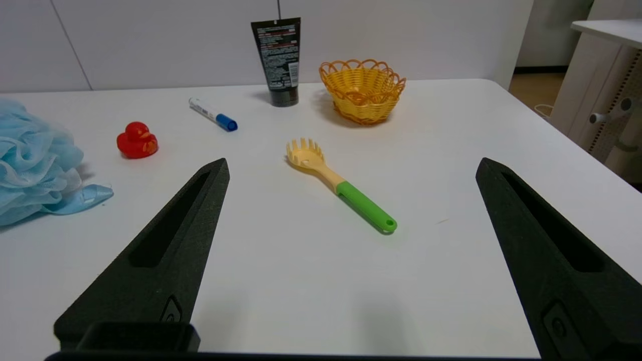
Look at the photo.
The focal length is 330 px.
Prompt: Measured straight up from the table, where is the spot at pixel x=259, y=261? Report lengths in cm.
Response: 0.0cm

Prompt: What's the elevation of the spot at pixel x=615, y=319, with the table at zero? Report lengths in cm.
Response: 14.4cm

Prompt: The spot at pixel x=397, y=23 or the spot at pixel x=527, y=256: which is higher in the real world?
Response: The spot at pixel x=527, y=256

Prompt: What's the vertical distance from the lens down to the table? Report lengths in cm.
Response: 20.3cm

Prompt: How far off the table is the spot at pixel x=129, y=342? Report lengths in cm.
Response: 15.0cm

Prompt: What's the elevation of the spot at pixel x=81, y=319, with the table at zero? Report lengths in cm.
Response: 14.9cm

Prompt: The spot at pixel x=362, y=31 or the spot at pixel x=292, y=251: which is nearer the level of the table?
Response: The spot at pixel x=292, y=251

